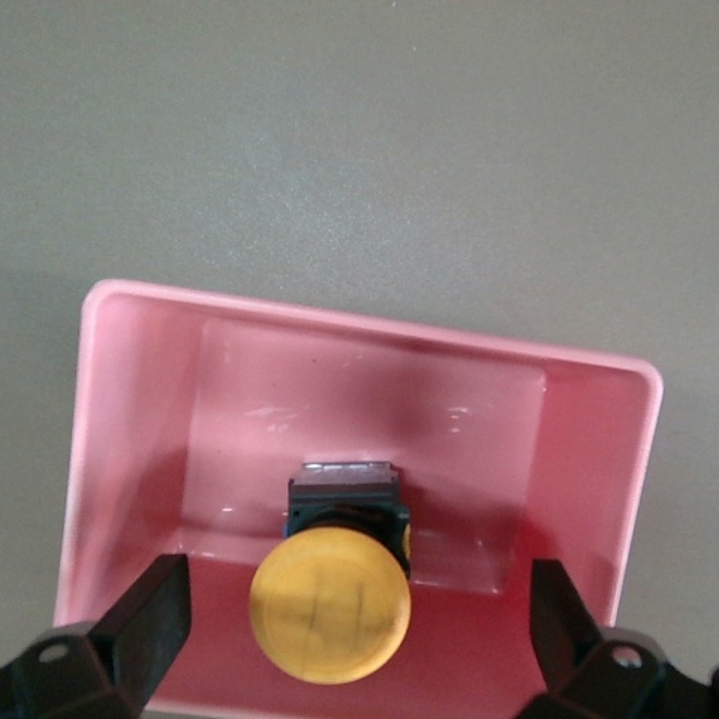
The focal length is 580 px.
Query: Give me the fingertip distance to the yellow button @ (330, 608).
Result: 2.7 cm, roughly.
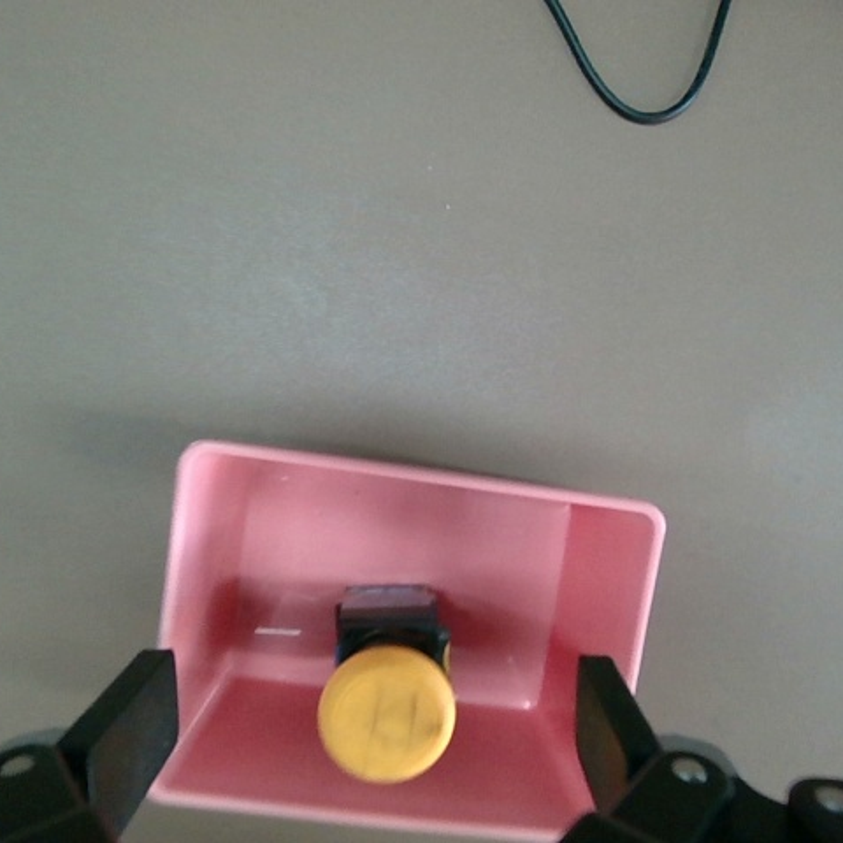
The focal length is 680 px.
Query: Give me the fingertip distance to the yellow button @ (385, 710).
Result: 3.5 cm, roughly.
